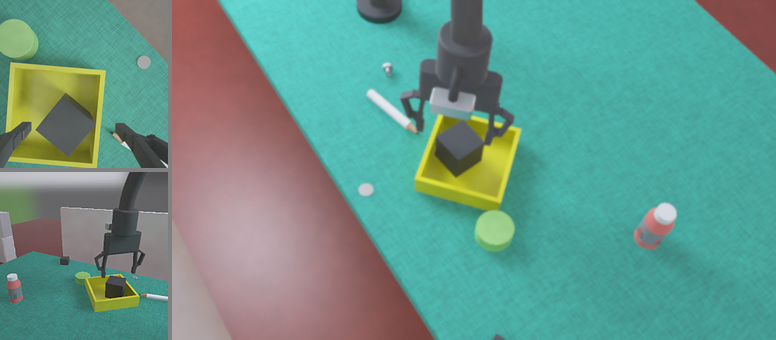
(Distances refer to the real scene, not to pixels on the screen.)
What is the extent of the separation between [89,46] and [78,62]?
0.03m

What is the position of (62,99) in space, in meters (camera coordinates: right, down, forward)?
(-0.028, 0.021, 0.158)

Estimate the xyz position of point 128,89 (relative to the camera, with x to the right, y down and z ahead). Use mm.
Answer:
(81, 10, 227)

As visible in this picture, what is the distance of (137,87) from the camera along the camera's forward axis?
0.23 metres

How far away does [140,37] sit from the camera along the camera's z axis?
8.90 inches

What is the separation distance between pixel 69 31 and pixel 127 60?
0.12 m

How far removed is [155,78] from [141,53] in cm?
5.4

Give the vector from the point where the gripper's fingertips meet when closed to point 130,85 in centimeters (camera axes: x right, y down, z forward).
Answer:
(9.6, -4.8, 8.3)

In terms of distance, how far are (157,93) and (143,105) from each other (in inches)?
1.33

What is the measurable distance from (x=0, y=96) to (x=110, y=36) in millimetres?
228

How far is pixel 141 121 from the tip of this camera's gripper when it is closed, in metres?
0.15

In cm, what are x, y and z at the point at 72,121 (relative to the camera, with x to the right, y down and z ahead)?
(-1.6, 5.0, 16.0)

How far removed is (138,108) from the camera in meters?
0.23

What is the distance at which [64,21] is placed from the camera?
0.703 feet

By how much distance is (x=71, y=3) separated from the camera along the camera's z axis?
214 millimetres

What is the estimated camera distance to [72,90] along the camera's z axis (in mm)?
216

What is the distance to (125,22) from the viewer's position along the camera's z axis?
0.22 metres

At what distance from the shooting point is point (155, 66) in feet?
0.75

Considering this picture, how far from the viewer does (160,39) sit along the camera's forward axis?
2.093ft

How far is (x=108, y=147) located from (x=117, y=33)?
210 millimetres
